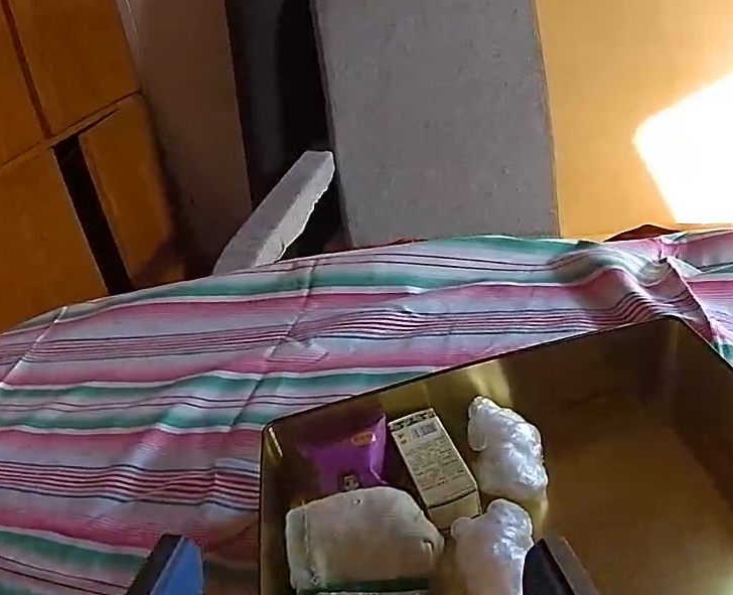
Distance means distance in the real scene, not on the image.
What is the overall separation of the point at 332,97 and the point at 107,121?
484 millimetres

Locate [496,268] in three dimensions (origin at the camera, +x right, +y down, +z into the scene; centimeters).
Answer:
(11.9, -2.8, 55.8)

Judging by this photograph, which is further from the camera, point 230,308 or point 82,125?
point 82,125

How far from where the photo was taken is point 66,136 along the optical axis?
1.078m

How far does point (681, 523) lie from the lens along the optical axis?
291 mm

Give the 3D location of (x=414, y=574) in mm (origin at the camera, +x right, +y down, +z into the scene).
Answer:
(24, 134, 279)

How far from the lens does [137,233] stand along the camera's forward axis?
4.087 ft

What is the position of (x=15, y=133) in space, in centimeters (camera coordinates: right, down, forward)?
(-61.3, -31.0, 94.5)

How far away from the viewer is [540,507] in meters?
0.325

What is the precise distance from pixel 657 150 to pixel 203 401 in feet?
2.761

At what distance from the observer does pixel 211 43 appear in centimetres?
128.8

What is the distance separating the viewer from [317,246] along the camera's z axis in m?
1.163

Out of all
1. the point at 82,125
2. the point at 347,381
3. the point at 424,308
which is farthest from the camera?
the point at 82,125

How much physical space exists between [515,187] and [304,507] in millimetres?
818

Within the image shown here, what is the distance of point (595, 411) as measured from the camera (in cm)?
38.2

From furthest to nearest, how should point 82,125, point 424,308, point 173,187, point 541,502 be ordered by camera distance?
point 173,187, point 82,125, point 424,308, point 541,502

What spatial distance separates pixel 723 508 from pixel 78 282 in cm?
111.5

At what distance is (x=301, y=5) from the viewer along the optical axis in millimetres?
1094

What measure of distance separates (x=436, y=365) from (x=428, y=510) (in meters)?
0.161

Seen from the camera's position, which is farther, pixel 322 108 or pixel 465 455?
pixel 322 108

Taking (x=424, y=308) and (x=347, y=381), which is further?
(x=424, y=308)

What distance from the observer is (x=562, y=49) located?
92.4 centimetres

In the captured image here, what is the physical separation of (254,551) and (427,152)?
82.0 centimetres
